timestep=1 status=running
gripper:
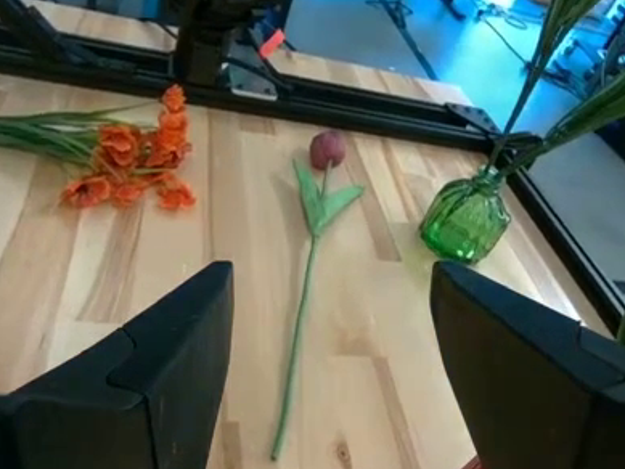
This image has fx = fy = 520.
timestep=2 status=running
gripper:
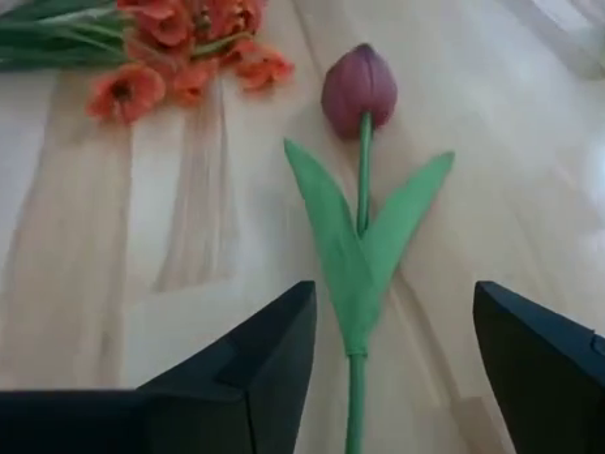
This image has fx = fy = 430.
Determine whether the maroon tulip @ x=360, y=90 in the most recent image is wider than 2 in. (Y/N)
N
